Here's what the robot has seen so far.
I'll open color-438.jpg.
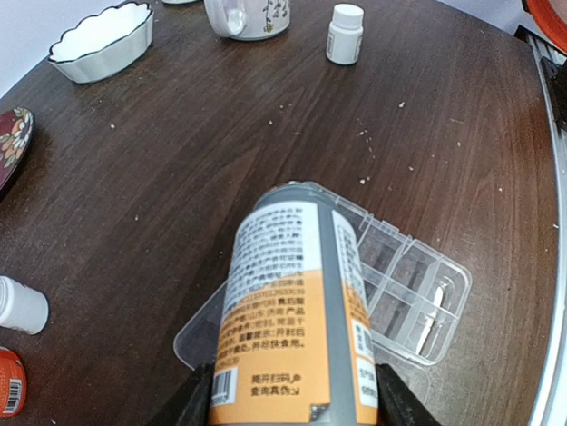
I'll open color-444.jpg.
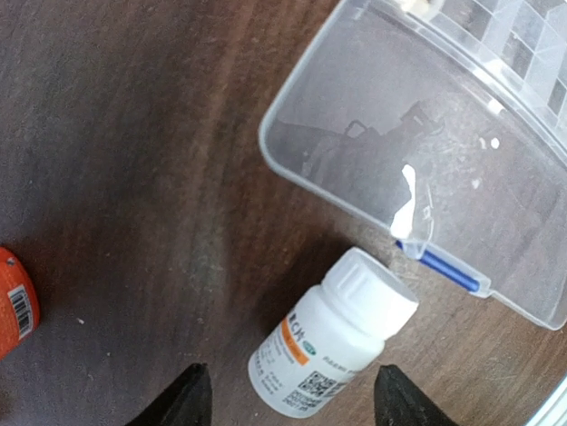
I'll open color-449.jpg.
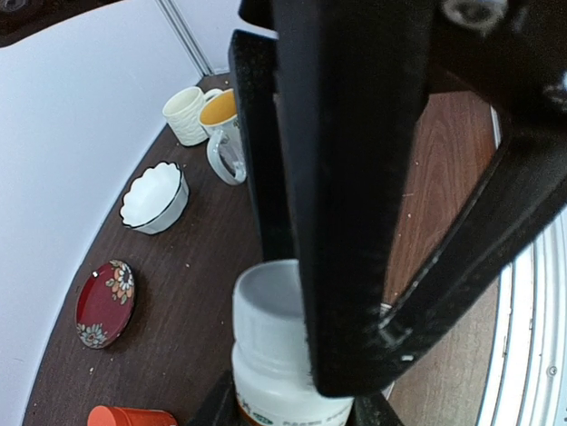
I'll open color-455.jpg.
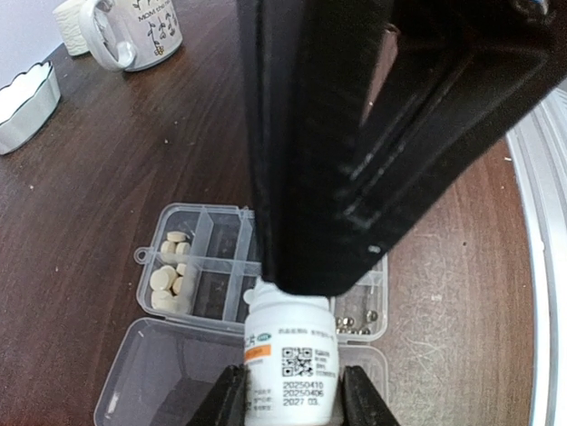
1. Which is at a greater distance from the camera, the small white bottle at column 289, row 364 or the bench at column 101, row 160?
bench
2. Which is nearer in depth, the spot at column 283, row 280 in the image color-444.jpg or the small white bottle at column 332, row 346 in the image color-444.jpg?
small white bottle at column 332, row 346 in the image color-444.jpg
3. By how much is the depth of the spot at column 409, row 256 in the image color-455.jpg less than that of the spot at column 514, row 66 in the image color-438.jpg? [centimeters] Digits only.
16.0
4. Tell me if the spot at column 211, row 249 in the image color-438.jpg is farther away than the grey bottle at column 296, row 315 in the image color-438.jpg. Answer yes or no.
Yes.
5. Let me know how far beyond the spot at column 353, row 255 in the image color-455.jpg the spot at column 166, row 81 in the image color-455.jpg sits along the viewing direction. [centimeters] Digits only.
23.0
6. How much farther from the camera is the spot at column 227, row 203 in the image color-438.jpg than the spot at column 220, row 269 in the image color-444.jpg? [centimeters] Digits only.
9.7
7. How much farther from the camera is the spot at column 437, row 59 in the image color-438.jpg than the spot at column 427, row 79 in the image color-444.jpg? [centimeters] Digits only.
21.4
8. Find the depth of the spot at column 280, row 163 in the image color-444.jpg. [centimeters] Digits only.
10.3
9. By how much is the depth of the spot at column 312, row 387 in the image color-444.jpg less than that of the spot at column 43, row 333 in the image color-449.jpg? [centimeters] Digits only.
38.3
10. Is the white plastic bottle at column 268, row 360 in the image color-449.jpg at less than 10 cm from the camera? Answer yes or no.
Yes.
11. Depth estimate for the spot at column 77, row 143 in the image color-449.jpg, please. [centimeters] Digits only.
53.6
